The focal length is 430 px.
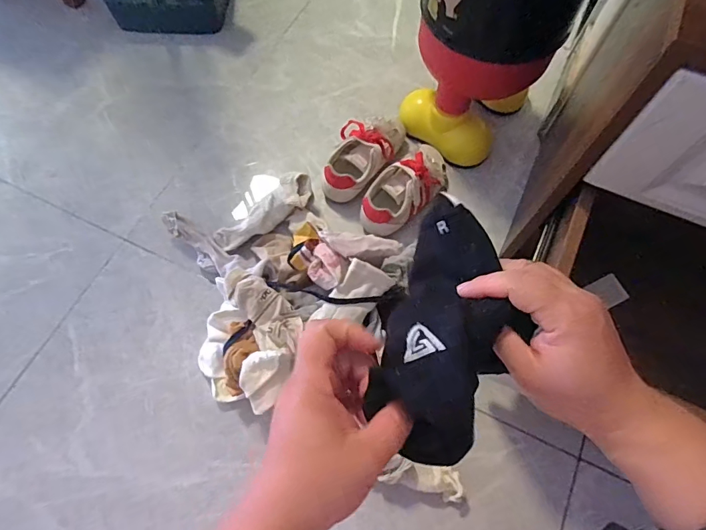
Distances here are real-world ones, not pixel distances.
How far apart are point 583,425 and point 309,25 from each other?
100.1 cm

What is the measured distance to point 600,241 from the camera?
615 mm

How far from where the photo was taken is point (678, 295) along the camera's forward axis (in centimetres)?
58.3

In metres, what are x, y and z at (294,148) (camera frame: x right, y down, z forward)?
(-0.115, -0.230, 0.852)

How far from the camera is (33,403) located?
2.139 feet

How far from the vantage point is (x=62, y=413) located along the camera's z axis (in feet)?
2.11

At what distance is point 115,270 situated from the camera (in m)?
0.74

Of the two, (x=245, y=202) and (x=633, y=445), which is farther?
(x=245, y=202)

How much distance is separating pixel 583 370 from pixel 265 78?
86.6 cm

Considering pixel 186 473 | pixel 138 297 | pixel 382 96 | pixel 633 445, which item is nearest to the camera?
pixel 633 445

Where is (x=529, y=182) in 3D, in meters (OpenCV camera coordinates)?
(0.335, -0.157, 0.816)

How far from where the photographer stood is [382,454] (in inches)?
9.64

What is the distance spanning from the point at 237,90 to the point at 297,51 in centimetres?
16.8

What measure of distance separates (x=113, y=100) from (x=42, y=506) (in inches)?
28.60

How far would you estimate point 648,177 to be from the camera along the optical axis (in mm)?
471

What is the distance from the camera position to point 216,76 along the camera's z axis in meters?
0.91

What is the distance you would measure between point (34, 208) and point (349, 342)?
0.78m

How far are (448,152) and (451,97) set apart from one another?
109 mm

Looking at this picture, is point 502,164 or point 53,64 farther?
point 53,64

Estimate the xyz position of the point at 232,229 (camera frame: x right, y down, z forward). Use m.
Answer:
(-0.202, -0.059, 0.729)

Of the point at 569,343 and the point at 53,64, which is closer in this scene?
the point at 569,343

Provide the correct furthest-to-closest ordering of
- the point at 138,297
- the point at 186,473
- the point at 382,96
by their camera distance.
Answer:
the point at 382,96, the point at 138,297, the point at 186,473

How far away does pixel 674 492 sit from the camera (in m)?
0.24
